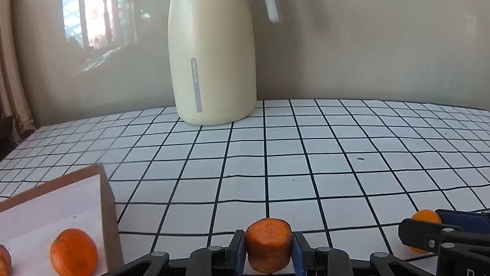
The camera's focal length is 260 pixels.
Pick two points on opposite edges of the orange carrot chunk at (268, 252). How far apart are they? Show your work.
True size ≈ 3.3 cm
Endpoints: (268, 217), (268, 274)
Apparent size = 274 - 217 = 57 px
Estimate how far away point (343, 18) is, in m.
0.411
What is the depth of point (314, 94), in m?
0.495
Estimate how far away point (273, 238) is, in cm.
14.0
